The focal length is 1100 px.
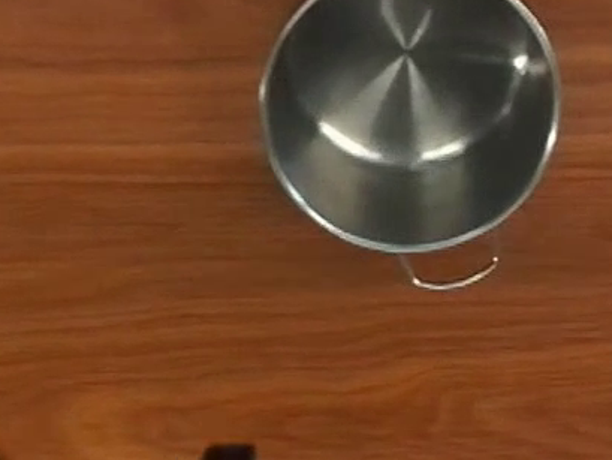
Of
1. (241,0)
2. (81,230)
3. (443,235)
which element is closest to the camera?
(443,235)

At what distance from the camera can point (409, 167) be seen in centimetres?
42.6

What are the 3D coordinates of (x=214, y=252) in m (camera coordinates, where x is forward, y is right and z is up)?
(0.454, -0.037, -0.010)

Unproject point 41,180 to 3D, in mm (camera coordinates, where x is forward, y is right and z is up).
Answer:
(445, -104, 18)

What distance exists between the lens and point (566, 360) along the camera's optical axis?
1.524ft

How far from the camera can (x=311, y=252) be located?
45.2cm

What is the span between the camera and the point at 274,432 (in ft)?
1.603

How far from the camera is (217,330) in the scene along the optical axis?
18.43 inches

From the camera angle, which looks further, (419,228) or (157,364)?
(157,364)

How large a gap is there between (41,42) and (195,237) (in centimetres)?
9.3

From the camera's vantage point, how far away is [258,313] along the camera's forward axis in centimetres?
46.4

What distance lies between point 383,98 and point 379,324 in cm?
9.8

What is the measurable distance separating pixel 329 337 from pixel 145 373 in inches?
3.26

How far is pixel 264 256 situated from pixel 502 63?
12.4cm

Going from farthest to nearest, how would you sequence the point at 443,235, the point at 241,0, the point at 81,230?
1. the point at 81,230
2. the point at 241,0
3. the point at 443,235

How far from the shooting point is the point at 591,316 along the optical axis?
45.5 centimetres

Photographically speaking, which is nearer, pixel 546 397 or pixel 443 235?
pixel 443 235

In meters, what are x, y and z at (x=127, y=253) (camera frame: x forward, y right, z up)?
(0.456, -0.072, -0.010)

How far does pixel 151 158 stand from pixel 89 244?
1.85 inches

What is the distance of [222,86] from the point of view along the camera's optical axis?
42.7 centimetres

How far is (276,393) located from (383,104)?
0.138 m

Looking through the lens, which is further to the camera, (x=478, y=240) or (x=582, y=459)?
(x=582, y=459)

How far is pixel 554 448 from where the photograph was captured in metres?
0.482
